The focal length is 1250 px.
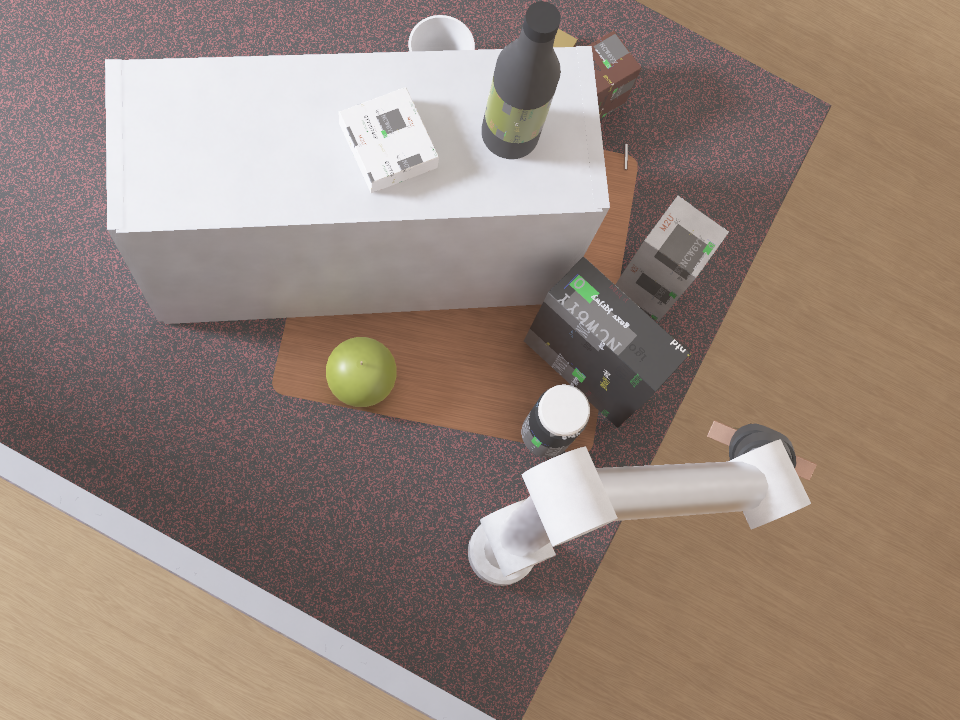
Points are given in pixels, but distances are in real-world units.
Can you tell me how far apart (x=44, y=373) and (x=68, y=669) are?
85.8 centimetres

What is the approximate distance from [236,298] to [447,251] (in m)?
0.271

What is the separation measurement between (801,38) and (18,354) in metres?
1.767

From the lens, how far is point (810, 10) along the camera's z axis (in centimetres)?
261.7

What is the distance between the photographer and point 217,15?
1636mm

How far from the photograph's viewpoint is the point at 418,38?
1.591 m

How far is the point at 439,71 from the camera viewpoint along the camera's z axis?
129.0cm

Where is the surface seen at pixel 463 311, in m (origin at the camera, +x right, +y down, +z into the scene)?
(-0.021, -0.061, 1.569)

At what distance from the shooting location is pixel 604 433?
1.549 meters

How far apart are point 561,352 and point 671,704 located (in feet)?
3.308

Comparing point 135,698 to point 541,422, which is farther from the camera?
point 135,698

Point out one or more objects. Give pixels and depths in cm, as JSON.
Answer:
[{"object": "jar", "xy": [555, 421], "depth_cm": 139.6}, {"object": "box", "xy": [603, 342], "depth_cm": 136.1}]

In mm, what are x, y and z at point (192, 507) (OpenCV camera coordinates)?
(-339, 174, 1478)

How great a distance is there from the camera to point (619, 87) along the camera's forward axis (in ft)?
5.178

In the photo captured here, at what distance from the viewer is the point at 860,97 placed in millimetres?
2579

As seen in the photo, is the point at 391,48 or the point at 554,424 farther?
the point at 391,48

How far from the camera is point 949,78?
8.561ft

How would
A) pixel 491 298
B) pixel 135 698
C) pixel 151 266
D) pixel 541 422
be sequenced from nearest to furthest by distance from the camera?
pixel 151 266 < pixel 541 422 < pixel 491 298 < pixel 135 698
